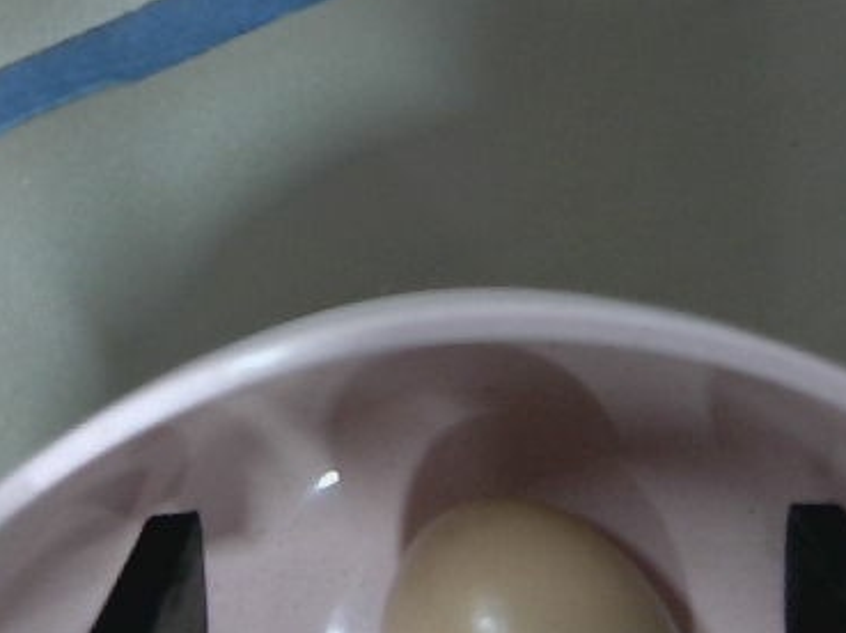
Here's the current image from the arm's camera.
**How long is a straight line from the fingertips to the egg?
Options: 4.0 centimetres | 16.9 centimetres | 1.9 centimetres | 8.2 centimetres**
1.9 centimetres

